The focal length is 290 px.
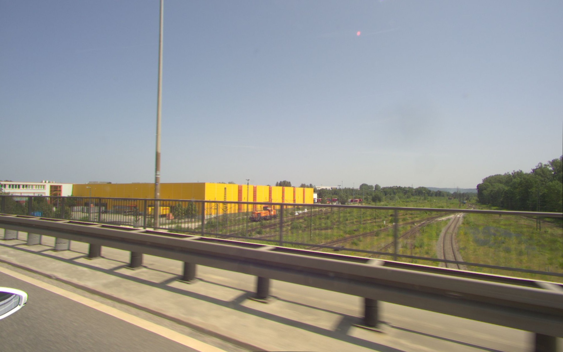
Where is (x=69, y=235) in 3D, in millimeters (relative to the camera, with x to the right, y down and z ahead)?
(-4022, 991, 5462)

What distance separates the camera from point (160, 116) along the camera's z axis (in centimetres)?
936

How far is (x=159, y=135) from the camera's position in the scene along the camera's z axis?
9.32 m

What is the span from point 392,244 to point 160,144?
59497 millimetres

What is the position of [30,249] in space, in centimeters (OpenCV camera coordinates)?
(-552, 143, 631)

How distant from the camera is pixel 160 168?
9.32 meters

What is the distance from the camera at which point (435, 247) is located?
186ft

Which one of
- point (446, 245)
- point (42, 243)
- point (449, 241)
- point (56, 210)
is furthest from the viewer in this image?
point (449, 241)

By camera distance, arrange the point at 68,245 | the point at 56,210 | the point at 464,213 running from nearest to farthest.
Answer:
1. the point at 464,213
2. the point at 68,245
3. the point at 56,210

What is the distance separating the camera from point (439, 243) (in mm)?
62247

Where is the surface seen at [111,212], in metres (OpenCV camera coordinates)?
(-5.83, 1.03, 9.84)

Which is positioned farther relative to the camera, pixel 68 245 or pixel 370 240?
pixel 370 240

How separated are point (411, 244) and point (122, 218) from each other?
201 feet

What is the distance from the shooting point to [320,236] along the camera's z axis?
65904mm

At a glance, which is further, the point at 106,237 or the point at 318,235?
the point at 318,235

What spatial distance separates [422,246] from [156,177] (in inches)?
2216

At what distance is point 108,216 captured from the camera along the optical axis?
987 centimetres

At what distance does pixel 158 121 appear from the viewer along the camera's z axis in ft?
30.6

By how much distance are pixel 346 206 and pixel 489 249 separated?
206ft

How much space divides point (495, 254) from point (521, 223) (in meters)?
58.7

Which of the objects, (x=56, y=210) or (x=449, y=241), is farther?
(x=449, y=241)

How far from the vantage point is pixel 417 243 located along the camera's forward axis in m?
55.5

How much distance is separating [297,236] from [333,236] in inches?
379
